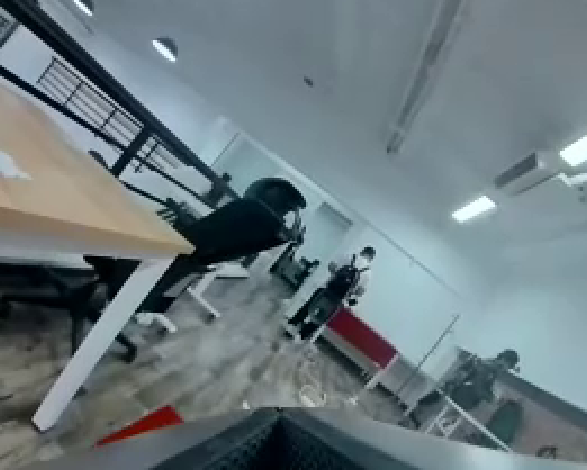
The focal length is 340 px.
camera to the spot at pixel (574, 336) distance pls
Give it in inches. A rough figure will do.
I'd say 117 in.
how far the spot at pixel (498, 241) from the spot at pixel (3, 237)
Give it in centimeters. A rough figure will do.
About 620 cm.
